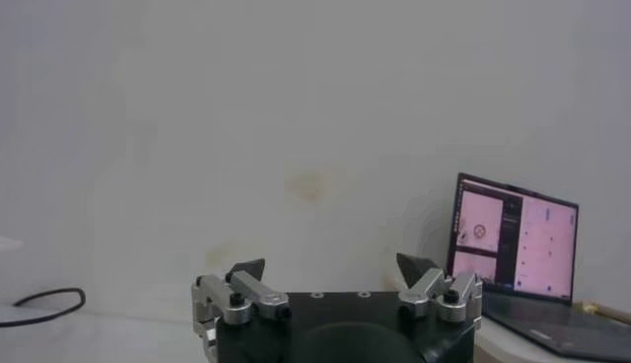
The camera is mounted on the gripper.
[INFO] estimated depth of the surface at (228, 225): 26 in
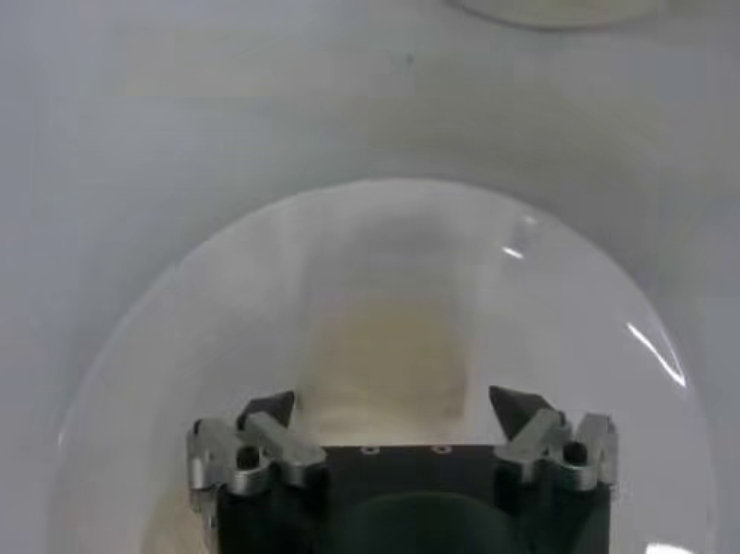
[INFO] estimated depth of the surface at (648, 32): 11 in
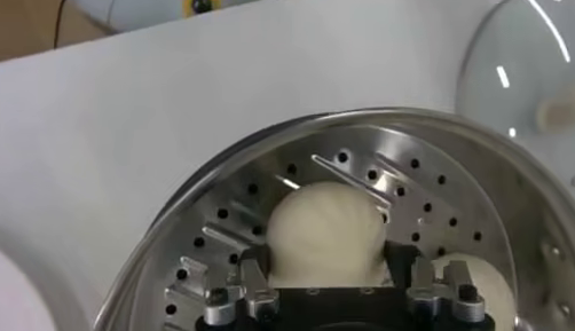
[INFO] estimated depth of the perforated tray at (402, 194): 11 in
